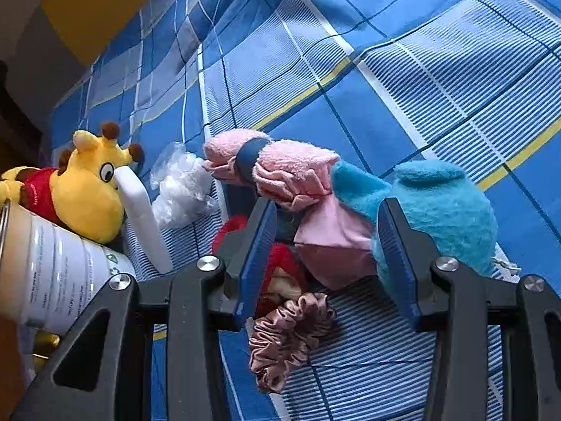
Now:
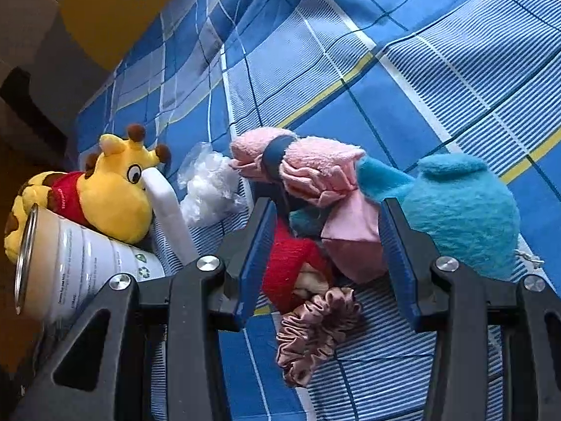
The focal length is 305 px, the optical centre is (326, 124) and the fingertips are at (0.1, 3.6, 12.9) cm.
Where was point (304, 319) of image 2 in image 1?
[277, 324]
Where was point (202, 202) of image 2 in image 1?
[174, 203]
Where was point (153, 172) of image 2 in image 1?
[125, 171]
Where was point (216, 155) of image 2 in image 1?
[189, 156]
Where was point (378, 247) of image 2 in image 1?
[354, 253]
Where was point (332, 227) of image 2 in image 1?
[305, 232]
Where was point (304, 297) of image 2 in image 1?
[277, 302]
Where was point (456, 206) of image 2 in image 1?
[434, 213]
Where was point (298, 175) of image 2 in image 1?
[271, 178]
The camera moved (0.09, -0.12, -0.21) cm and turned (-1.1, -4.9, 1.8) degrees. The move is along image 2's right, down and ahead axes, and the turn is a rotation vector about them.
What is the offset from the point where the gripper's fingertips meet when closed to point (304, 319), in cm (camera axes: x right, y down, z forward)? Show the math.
Same point in image 1: (277, 324)
Lens distortion: too large to triangulate
Depth by eye ≈ 14.9 cm
Right of the camera ≈ -1.3 cm
Down from the camera ≈ 11.2 cm
Offset = (right, down, depth) - fingertips = (-1.3, 11.2, 14.9) - (0.1, 3.6, 12.9) = (-1.4, 7.6, 2.0) cm
If I closed now, would that point be between the fingertips? no
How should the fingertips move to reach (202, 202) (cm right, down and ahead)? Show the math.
Same point in image 1: (174, 203)
Lens distortion: too large to triangulate
Depth by eye ≈ 25.4 cm
Right of the camera ≈ -11.3 cm
Down from the camera ≈ 7.1 cm
Offset = (right, down, depth) - fingertips = (-11.3, 7.1, 25.4) - (0.1, 3.6, 12.9) = (-11.4, 3.5, 12.5) cm
If I closed now, would that point be between the fingertips? no
